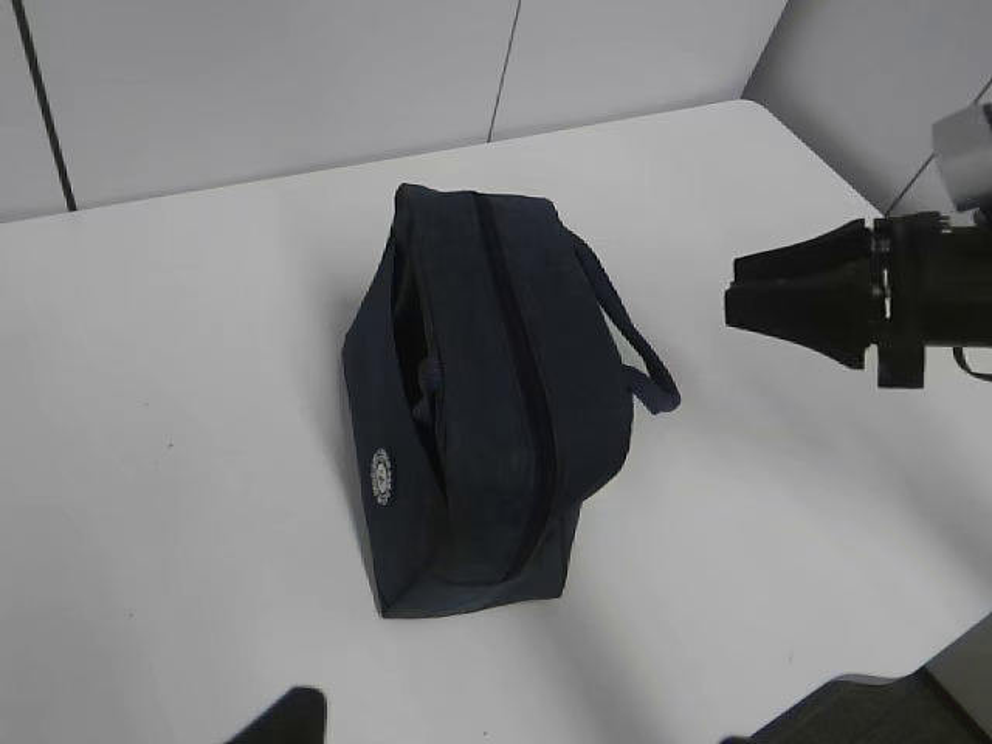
<question>If the camera rolled a full turn around its lens axis, which side of the image would the strap at (656, 391) be on, left or right?</question>
<answer>right</answer>
<question>With x increasing rightward, is the step dx from the strap at (656, 391) to the image centre positive?</question>
<answer>no</answer>
